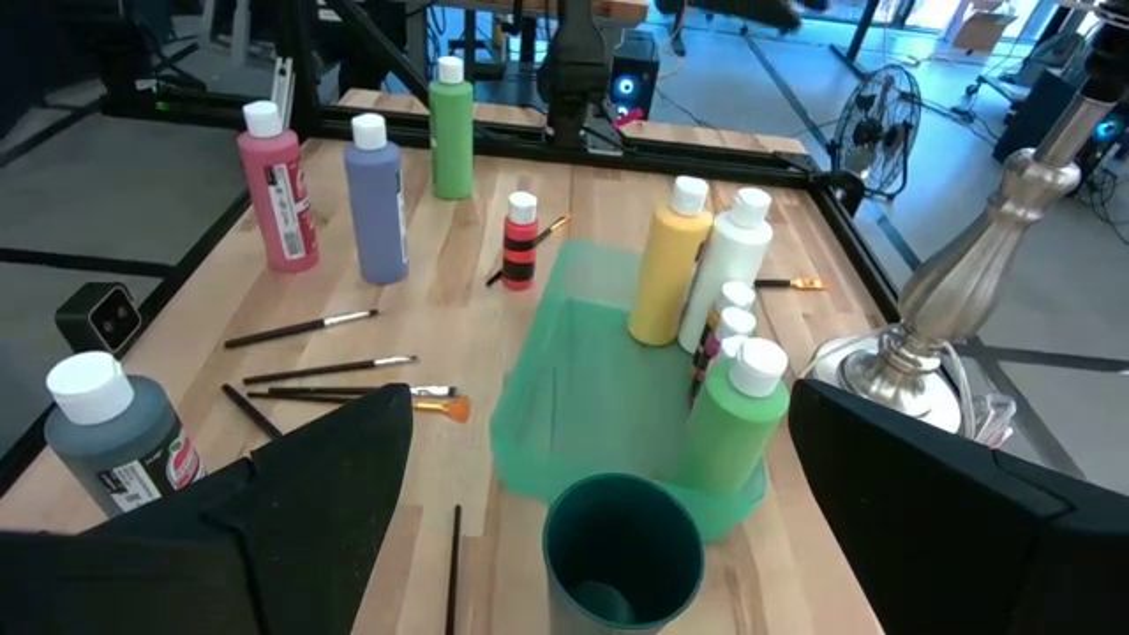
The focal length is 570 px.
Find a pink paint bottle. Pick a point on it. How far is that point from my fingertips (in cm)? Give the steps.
Where the fingertips would meet: pixel (617, 409), depth ~ 10.9 cm
Pink paint bottle: pixel (269, 143), depth ~ 49.5 cm
Forward = object depth - fingertip depth = 49.5 - 10.9 = 38.6 cm
Right of the fingertips ~ -26.6 cm
Down from the fingertips ~ -16.5 cm
Straight-line distance = sqrt(forward**2 + right**2 + down**2) = sqrt(38.6**2 + (-26.6)**2 + (-16.5)**2) = 49.7 cm
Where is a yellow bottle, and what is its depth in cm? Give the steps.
Pixel: (680, 223)
Edges: (645, 252), (692, 267)
Span in pixels = sqrt((692 - 645)**2 + (267 - 252)**2) = 49 px
Physical span ~ 4.1 cm
Distance = focal length * physical span / span in pixels = 570 * 4.1 / 49 = 47.7 cm
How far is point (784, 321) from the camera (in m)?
0.604
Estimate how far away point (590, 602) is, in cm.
36.2
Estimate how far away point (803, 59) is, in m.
4.346
